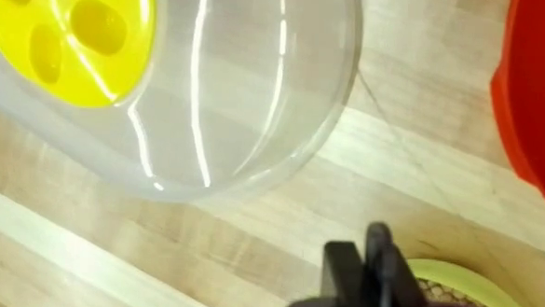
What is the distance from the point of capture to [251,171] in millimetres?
333

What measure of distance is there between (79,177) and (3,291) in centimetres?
11.5

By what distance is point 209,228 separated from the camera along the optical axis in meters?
0.352

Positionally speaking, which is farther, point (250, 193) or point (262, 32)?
point (250, 193)

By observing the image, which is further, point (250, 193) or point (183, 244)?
point (183, 244)

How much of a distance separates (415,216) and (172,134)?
12.7cm

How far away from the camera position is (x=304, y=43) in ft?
1.006

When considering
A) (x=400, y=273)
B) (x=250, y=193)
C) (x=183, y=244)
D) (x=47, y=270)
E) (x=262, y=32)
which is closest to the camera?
(x=400, y=273)

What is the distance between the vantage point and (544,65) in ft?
0.727

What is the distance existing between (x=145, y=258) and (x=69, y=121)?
0.085 meters

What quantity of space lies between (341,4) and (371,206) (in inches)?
3.50

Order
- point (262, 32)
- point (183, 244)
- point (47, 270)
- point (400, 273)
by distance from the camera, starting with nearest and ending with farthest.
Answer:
point (400, 273), point (262, 32), point (183, 244), point (47, 270)

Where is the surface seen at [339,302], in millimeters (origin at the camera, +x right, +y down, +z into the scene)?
(14, 31, 138)

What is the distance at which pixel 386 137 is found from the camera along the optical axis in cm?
30.1

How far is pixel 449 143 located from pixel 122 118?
166mm

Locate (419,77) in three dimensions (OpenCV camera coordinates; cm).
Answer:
(6.1, -3.1, 28.9)

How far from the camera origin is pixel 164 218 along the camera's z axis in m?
0.364

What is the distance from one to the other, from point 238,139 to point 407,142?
8.2cm

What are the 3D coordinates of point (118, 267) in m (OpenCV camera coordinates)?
(-0.089, 0.066, 0.387)

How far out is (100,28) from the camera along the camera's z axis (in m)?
0.295

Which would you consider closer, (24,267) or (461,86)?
(461,86)

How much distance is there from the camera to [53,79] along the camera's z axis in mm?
319

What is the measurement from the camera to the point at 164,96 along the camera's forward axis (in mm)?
345
